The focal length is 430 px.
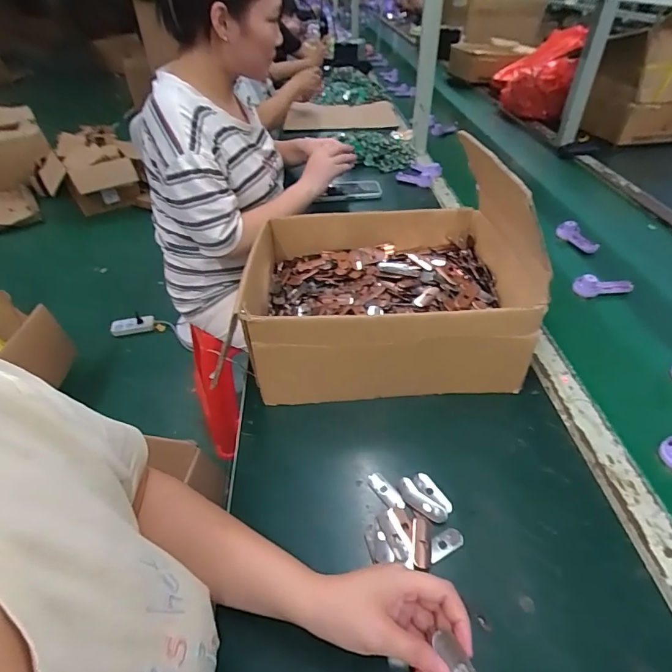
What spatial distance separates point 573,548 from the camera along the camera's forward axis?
41.6cm

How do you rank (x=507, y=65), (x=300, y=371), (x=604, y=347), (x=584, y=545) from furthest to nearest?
(x=507, y=65) > (x=604, y=347) > (x=300, y=371) > (x=584, y=545)

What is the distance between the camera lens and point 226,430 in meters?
1.263

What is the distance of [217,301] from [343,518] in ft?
2.159

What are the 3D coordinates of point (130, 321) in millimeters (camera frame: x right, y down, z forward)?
(-799, -56, 1666)

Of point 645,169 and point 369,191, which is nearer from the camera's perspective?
point 369,191

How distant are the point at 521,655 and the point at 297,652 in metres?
0.184

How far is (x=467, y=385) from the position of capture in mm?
548

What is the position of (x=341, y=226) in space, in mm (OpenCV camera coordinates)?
(9, -181, 710)

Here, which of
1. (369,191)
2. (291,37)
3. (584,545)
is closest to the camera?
(584,545)

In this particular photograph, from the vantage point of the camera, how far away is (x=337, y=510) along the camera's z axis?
1.494 feet

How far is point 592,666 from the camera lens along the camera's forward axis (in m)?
0.344

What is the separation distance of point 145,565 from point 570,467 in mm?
439

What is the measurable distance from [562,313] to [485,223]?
0.212 m

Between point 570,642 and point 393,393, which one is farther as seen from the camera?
point 393,393

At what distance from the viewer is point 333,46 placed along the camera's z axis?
70.58 inches

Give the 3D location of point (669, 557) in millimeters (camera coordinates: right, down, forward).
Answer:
(311, 206, 400)

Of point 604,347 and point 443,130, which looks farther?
point 443,130

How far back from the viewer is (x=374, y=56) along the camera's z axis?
6.644ft

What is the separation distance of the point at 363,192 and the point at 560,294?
0.496 meters

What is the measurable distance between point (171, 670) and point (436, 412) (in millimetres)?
380

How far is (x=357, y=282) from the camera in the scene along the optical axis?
678 mm

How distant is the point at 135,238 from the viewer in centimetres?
197.7
